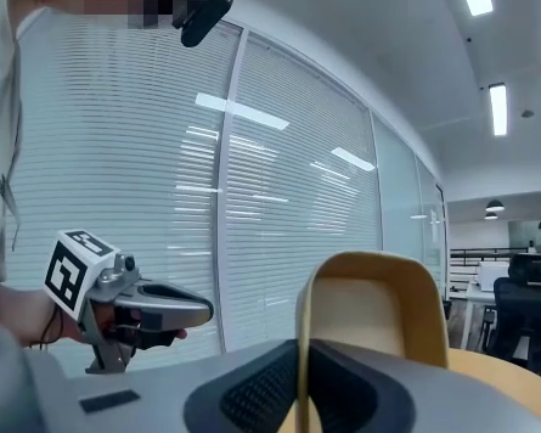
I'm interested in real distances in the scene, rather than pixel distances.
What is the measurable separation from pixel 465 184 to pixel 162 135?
15.954 ft

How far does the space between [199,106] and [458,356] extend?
1504mm

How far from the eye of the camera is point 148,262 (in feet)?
1.719

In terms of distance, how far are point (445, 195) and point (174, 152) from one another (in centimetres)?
475.6

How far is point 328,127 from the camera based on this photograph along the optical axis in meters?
1.047

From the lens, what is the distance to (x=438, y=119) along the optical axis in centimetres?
251.2

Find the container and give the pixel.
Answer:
(376, 310)

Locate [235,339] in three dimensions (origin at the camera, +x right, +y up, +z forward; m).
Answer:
(-0.146, -0.449, 0.588)

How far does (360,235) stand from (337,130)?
679 mm

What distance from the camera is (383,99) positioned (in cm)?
164.0

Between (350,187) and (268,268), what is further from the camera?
(350,187)

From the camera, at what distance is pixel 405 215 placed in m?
1.492

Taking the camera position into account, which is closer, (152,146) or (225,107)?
(152,146)

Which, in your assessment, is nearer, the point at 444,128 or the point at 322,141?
the point at 322,141

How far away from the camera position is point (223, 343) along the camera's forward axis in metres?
0.554

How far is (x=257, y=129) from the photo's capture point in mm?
790

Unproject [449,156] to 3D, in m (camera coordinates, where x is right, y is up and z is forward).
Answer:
(3.832, 1.543, 2.934)

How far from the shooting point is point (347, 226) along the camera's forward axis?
995 millimetres
